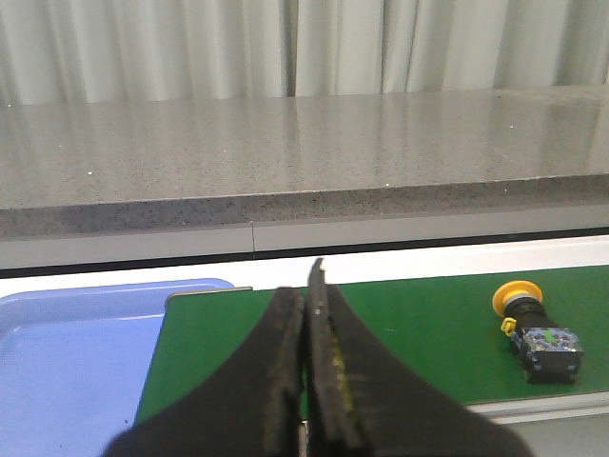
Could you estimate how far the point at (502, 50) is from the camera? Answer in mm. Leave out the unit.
1149
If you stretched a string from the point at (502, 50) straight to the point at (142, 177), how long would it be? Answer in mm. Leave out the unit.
935
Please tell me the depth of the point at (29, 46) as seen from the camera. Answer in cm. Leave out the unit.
103.2
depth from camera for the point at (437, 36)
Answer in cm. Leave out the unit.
112.0
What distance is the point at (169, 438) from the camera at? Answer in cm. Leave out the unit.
6.0
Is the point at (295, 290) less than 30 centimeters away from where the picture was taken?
Yes.
